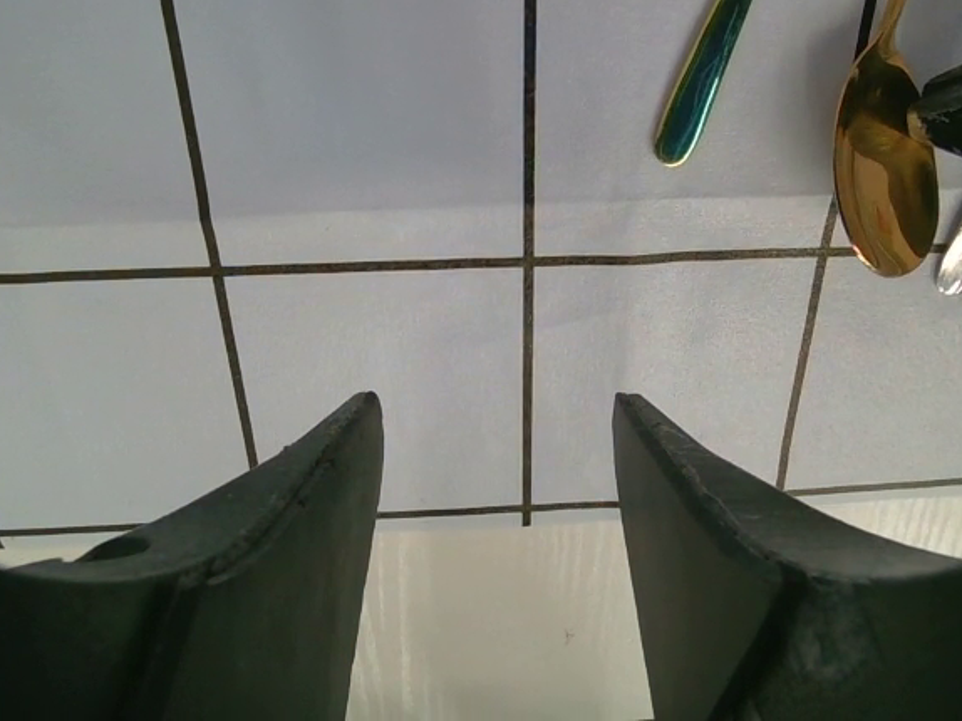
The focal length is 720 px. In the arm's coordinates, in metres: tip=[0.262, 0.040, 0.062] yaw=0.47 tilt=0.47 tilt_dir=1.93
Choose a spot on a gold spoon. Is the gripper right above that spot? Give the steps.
Gold spoon: at (884, 160)
Spot straight below the gripper: (487, 307)
Gap right in the picture ~ 0.094 m
Gap up in the picture ~ 0.042 m
Picture right, in the arm's axes = (cos(yaw), sin(yaw)) = (cos(0.47), sin(0.47)) = (0.892, 0.453)
Picture up, in the arm's axes = (-sin(yaw), cos(yaw)) = (-0.453, 0.892)
Move = gap right * picture right + gap up * picture up = 0.094 * (0.892, 0.453) + 0.042 * (-0.453, 0.892) = (0.065, 0.080) m
Target = tip + move = (0.262, 0.040) + (0.065, 0.080) = (0.327, 0.120) m
Length of the move = sqrt(0.065**2 + 0.080**2) = 0.103 m
Lined up (within 0.02 m)? 0.103 >= 0.02, so no
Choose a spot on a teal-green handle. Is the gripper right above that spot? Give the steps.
Teal-green handle: at (696, 91)
Spot straight below the gripper: (487, 307)
Gap right in the picture ~ 0.051 m
Gap up in the picture ~ 0.057 m
Picture right, in the arm's axes = (cos(yaw), sin(yaw)) = (cos(0.47), sin(0.47)) = (0.892, 0.453)
Picture up, in the arm's axes = (-sin(yaw), cos(yaw)) = (-0.453, 0.892)
Move = gap right * picture right + gap up * picture up = 0.051 * (0.892, 0.453) + 0.057 * (-0.453, 0.892) = (0.020, 0.074) m
Target = tip + move = (0.262, 0.040) + (0.020, 0.074) = (0.282, 0.114) m
Length of the move = sqrt(0.020**2 + 0.074**2) = 0.077 m
Lined up (within 0.02 m)? 0.077 >= 0.02, so no
